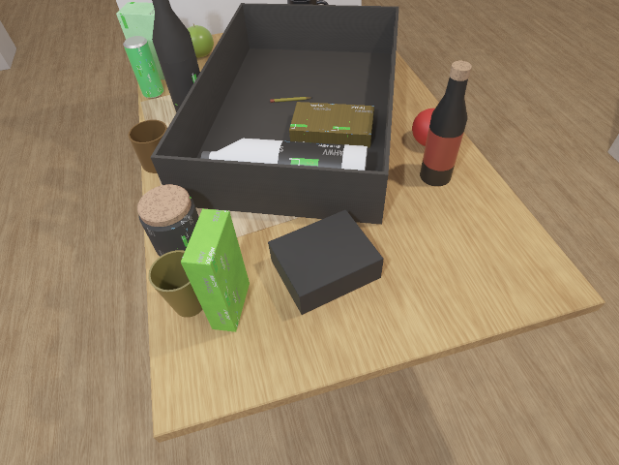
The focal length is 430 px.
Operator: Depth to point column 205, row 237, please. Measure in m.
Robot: 0.546
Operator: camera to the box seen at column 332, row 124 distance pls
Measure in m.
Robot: 0.904
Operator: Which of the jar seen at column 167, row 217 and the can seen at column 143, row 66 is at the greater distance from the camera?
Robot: can
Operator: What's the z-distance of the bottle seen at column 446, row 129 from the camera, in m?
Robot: 0.730
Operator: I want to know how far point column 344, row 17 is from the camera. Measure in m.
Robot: 1.092
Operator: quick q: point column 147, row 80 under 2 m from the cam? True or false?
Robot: True.
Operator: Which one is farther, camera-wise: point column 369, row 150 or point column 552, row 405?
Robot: point column 552, row 405
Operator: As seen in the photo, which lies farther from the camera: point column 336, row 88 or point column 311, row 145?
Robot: point column 336, row 88
